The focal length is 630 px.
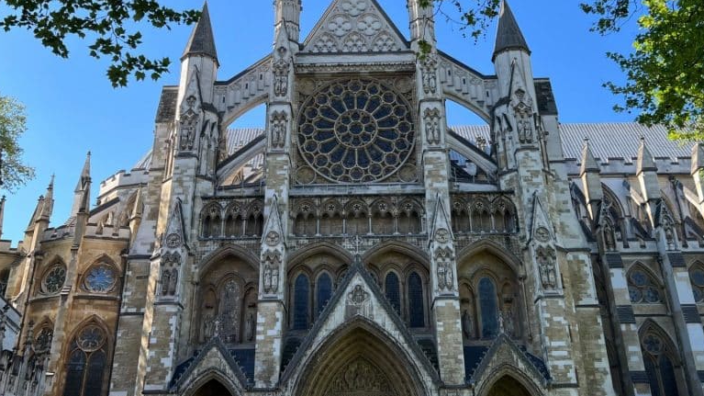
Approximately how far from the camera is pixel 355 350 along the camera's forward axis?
2208cm

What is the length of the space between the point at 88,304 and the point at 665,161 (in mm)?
33768

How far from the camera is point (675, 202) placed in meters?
36.0

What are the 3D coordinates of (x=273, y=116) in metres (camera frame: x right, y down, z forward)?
(-3.08, -3.23, 25.01)

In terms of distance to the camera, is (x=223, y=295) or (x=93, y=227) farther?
(x=93, y=227)

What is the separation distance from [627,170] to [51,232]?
32221mm

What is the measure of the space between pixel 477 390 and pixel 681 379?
13.9 m

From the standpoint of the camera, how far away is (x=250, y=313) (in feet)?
76.6

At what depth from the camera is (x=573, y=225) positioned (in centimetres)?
2459

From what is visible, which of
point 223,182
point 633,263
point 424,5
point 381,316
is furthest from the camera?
point 633,263

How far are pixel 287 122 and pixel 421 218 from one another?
21.1ft

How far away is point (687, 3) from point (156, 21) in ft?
32.3

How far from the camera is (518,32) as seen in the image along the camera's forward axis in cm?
2747

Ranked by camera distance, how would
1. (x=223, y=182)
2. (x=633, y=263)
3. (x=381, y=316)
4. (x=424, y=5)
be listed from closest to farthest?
(x=424, y=5) → (x=381, y=316) → (x=223, y=182) → (x=633, y=263)

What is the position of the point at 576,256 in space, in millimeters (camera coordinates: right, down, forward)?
(8573, 2236, 24138)

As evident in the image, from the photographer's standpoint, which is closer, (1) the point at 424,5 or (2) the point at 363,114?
(1) the point at 424,5

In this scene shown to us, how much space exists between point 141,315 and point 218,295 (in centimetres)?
286

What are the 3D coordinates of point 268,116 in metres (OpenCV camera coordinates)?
(-3.31, -3.24, 25.13)

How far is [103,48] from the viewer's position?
9968 millimetres

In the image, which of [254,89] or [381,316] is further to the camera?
[254,89]

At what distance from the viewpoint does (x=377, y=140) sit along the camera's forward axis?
2610 cm

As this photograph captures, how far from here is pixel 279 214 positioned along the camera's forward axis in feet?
76.4

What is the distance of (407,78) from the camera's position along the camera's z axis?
89.1 feet
